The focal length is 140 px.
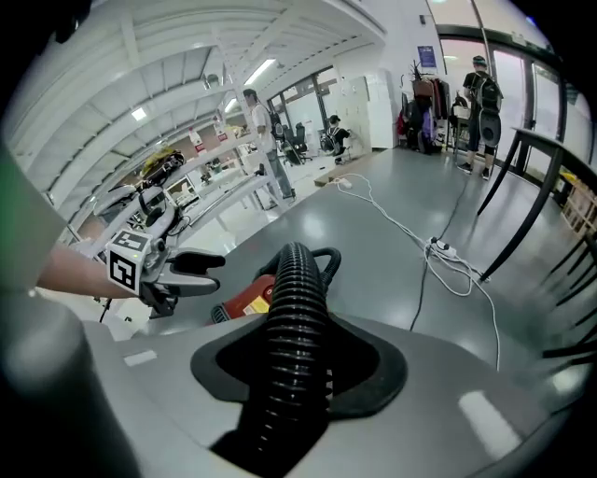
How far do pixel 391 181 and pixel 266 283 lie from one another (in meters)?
1.633

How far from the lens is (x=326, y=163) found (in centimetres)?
321.7

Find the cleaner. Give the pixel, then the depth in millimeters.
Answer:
[244,300], 284 millimeters

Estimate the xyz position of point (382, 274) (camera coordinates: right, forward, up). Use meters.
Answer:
(0.444, 0.659, -0.163)

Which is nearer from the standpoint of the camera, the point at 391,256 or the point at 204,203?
the point at 391,256

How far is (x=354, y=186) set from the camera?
137.7 centimetres

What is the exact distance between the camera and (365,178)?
145.5cm

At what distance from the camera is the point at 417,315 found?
18.36 inches

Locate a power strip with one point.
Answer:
(438, 247)

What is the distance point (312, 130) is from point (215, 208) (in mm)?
4186

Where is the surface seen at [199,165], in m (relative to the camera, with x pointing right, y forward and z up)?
(-0.664, 0.776, 0.521)

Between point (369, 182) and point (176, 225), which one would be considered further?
point (369, 182)

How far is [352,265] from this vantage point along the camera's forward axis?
75.2 centimetres

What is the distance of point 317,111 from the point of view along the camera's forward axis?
342.9 cm

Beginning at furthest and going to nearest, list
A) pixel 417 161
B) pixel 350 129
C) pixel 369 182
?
pixel 350 129
pixel 417 161
pixel 369 182

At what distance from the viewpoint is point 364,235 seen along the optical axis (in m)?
0.878

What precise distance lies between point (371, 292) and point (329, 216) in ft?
2.250

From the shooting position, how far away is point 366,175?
4.951 feet

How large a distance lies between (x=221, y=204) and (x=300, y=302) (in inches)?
44.53

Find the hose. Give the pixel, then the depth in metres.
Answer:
(297, 309), 0.089 metres
